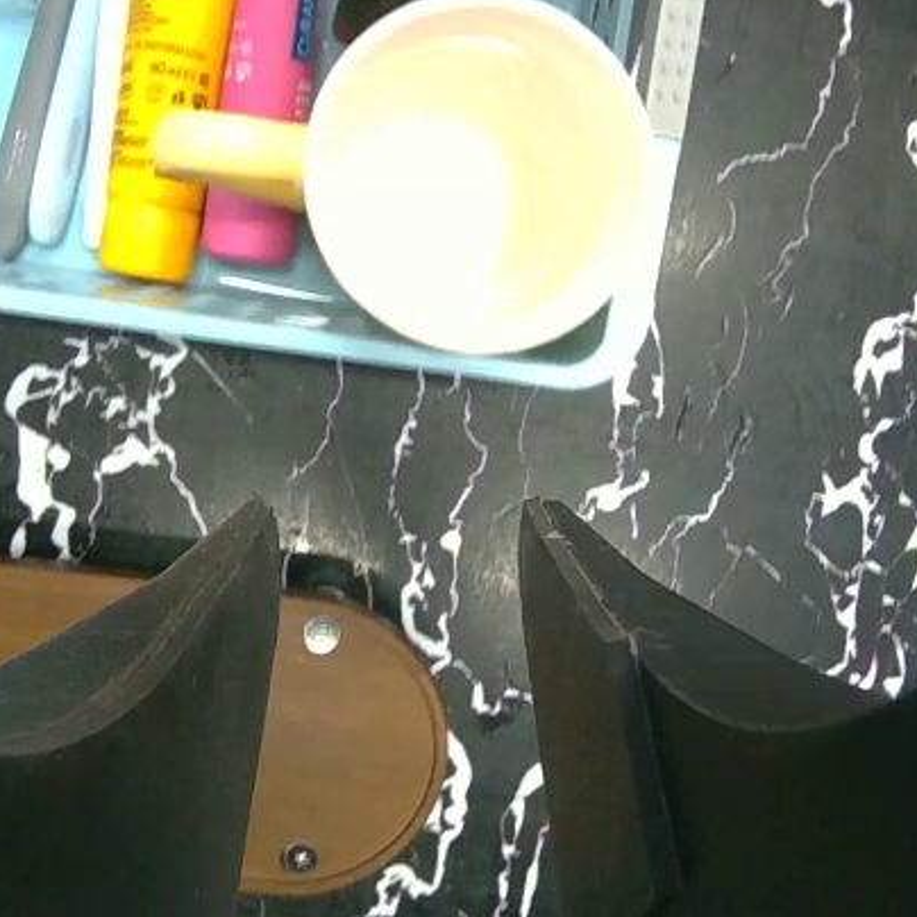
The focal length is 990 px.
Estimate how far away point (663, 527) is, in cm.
34.4
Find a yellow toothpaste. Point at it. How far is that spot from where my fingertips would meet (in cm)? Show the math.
Where the fingertips would meet: at (360, 506), depth ≈ 14.9 cm
Yellow toothpaste: at (160, 237), depth ≈ 29.4 cm
Ahead = object depth − fingertip depth = 29.4 − 14.9 = 14.5 cm
Right of the fingertips ≈ -6.8 cm
Down from the fingertips ≈ -6.3 cm
Straight-line distance = √(ahead² + right² + down²) = √(14.5² + (-6.8)² + (-6.3)²) = 17.2 cm
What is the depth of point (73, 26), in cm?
30.1
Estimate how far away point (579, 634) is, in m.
0.10
